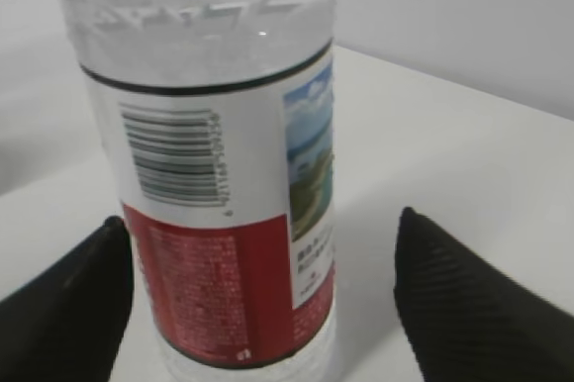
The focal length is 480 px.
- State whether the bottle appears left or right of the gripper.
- Should be left.
